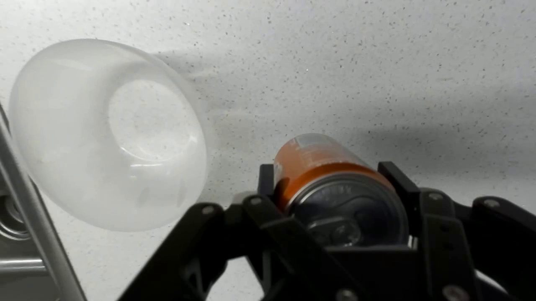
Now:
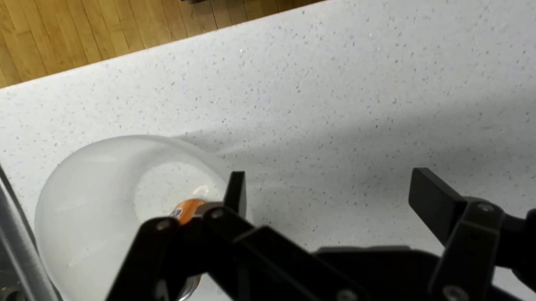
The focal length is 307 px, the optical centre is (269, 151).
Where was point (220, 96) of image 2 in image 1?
[194, 18]
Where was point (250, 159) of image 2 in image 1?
[219, 85]
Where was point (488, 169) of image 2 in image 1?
[438, 119]
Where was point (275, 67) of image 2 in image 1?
out of view
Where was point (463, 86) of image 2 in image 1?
[427, 35]
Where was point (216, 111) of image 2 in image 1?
[189, 33]
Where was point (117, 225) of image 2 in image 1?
[91, 134]
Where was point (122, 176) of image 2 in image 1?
[97, 88]
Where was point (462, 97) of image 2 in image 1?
[425, 46]
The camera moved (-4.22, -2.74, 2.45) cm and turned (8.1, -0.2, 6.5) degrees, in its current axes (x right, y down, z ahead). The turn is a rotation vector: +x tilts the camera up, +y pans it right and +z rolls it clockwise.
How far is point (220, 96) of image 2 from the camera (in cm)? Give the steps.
Same point in image 1: (194, 18)
Lens distortion: small
Corrected for the turn = (194, 18) rotated by (-8.1, 0.2, -6.5) degrees = (187, 76)
Parallax in x = 187 - 220 = -33 px
Pixels from centre = 187 - 269 = -82 px
Depth = (focal length * move right - pixels from centre * move ahead) / parallax = (307 * (-4.22) - (-82) * 2.45) / (-33) = (-1295.54 - (-200.9)) / (-33) = -1094.64 / (-33) = 33.2 cm
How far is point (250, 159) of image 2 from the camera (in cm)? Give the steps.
Same point in image 1: (219, 85)
Lens distortion: small
Corrected for the turn = (219, 85) rotated by (-8.1, 0.2, -6.5) degrees = (216, 135)
Parallax in x = 216 - 250 = -34 px
Pixels from centre = 216 - 269 = -53 px
Depth = (focal length * move right - pixels from centre * move ahead) / parallax = (307 * (-4.22) - (-53) * 2.45) / (-34) = (-1295.54 - (-129.85)) / (-34) = -1165.69 / (-34) = 34.3 cm
